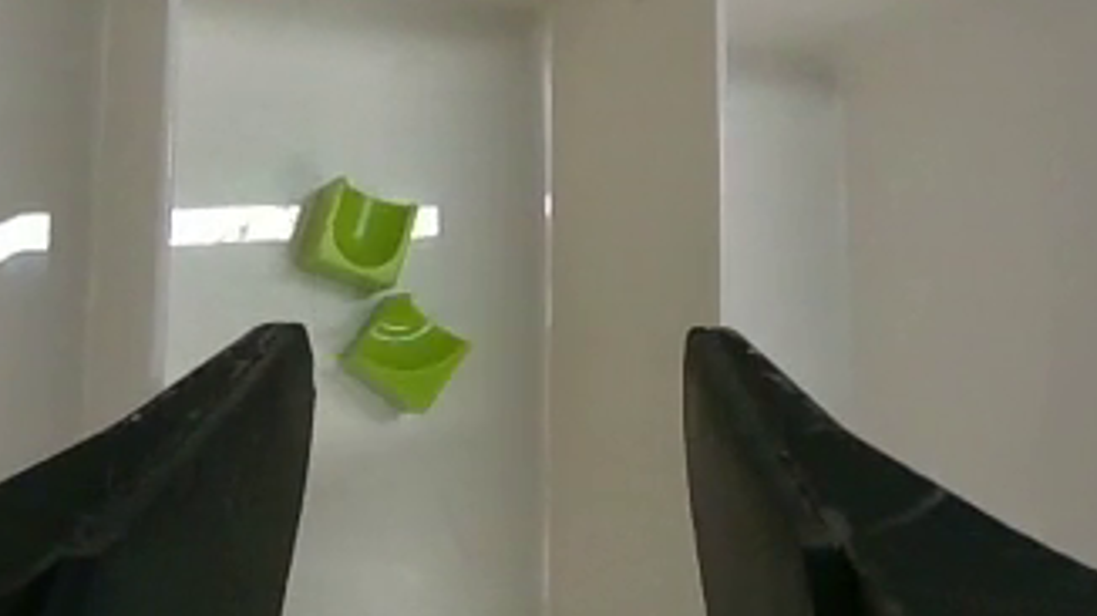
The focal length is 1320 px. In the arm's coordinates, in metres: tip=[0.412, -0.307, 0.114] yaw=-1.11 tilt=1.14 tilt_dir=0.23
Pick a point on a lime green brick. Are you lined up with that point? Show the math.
Lime green brick: at (405, 358)
Spot straight below the gripper: (288, 402)
Error right in the image ≈ 0.019 m
Error up in the image ≈ 0.009 m
Image right, in the arm's axes = (cos(yaw), sin(yaw)) = (cos(-1.11), sin(-1.11)) = (0.445, -0.896)
Image up, in the arm's axes = (-sin(yaw), cos(yaw)) = (0.896, 0.445)
Move = error right × image right + error up × image up = 0.019 × (0.445, -0.896) + 0.009 × (0.896, 0.445) = (0.017, -0.013) m
New position = tip + move = (0.412, -0.307) + (0.017, -0.013) = (0.429, -0.320) m
Length of the move = √(0.017² + (-0.013)²) = 0.021 m
Lined up (within 0.02 m)? 0.021 ≥ 0.02, so no
